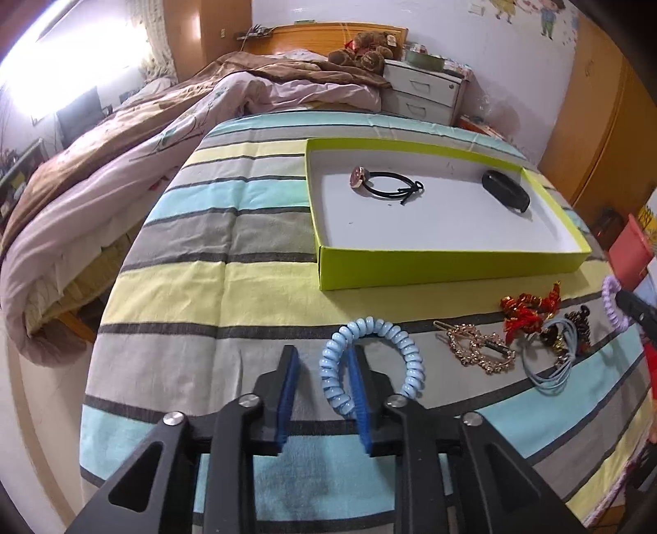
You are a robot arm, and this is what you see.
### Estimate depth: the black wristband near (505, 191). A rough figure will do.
Roughly 21 centimetres from the viewpoint.

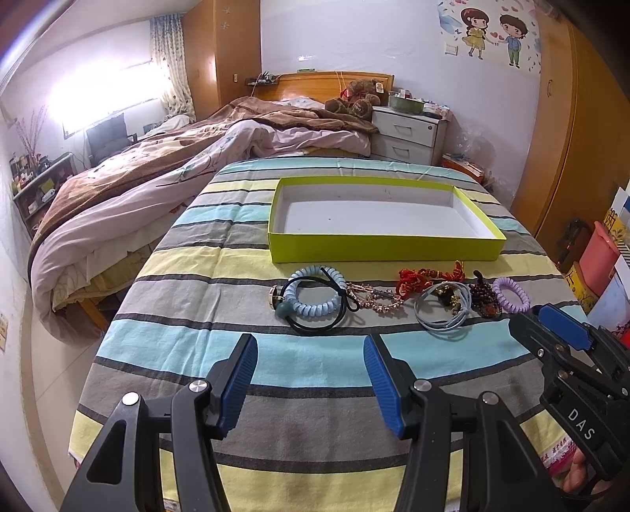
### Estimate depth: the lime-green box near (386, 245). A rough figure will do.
Roughly 22 centimetres from the viewpoint.

